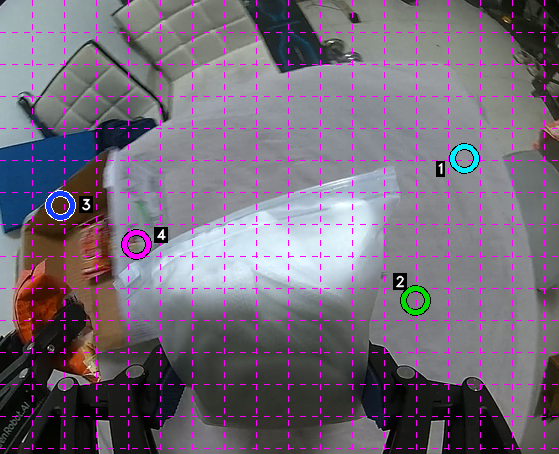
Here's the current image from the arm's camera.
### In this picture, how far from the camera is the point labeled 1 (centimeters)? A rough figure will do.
Roughly 29 cm.

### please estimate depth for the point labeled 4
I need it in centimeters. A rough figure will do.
Roughly 29 cm.

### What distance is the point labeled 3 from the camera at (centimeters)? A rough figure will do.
Roughly 35 cm.

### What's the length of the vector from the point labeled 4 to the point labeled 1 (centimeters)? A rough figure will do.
Roughly 47 cm.

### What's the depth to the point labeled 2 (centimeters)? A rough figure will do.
Roughly 27 cm.

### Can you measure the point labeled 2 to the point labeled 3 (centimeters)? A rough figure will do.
Roughly 61 cm.

